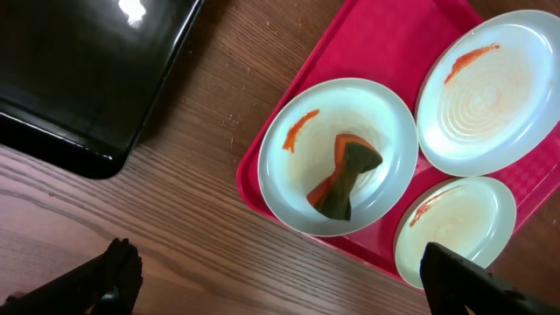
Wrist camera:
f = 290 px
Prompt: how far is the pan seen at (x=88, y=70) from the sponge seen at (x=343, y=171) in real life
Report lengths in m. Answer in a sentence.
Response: The straight-line distance between the sponge seen at (x=343, y=171) and the pan seen at (x=88, y=70) is 0.264 m.

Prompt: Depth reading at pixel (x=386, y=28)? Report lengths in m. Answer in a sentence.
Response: The z-distance from the camera to pixel (x=386, y=28) is 0.287 m.

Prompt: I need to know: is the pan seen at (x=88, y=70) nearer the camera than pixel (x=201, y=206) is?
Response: yes

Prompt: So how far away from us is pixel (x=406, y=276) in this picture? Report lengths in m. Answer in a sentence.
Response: In camera coordinates, pixel (x=406, y=276) has a depth of 0.405 m.

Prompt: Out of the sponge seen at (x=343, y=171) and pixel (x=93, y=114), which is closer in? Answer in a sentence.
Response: Between the sponge seen at (x=343, y=171) and pixel (x=93, y=114), the one more in the foreground is pixel (x=93, y=114).

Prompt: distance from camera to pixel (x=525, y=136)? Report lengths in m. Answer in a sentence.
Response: The photo places pixel (x=525, y=136) at a depth of 0.346 m.

